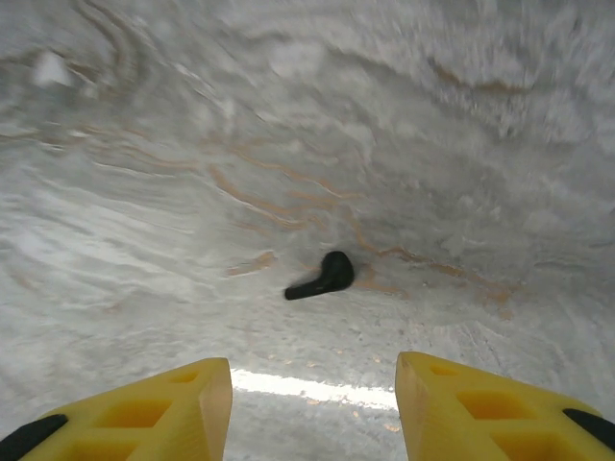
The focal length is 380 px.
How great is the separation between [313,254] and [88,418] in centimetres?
10.9

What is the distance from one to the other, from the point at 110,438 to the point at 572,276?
0.153 m

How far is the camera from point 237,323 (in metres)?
0.173

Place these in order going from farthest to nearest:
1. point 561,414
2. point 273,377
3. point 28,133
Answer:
1. point 28,133
2. point 273,377
3. point 561,414

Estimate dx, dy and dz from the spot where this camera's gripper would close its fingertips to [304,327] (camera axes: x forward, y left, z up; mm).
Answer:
(72, 3, -7)

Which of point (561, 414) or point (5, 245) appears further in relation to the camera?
point (5, 245)

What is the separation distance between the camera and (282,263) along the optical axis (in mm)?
166

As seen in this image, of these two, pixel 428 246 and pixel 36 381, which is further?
pixel 36 381

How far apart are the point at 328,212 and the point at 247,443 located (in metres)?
0.114

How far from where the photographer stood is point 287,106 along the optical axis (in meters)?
0.163

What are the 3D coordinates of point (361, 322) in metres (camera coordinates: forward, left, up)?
(0.159, -0.022, -0.039)

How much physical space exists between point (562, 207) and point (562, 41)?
61 millimetres

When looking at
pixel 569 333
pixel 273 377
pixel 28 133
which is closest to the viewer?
pixel 569 333

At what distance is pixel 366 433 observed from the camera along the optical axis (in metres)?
0.160

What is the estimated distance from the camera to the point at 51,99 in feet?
0.638

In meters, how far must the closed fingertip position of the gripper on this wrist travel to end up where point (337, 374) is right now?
0.075

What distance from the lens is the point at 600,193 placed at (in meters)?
0.136

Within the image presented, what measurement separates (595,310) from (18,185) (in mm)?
277

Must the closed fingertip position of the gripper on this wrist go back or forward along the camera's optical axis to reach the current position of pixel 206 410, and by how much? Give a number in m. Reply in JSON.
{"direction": "back", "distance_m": 0.019}

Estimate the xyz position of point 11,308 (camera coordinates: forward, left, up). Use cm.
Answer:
(20.6, 16.5, -4.3)

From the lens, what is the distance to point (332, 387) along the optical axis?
0.535 ft

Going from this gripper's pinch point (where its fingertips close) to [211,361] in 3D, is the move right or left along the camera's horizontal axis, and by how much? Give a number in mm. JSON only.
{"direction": "left", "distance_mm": 24}

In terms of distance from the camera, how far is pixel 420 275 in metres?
0.152

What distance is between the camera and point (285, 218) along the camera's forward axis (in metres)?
0.165

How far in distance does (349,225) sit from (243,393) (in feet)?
0.302

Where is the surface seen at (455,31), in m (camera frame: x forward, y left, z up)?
(0.146, -0.057, 0.078)

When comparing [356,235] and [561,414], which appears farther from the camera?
[356,235]
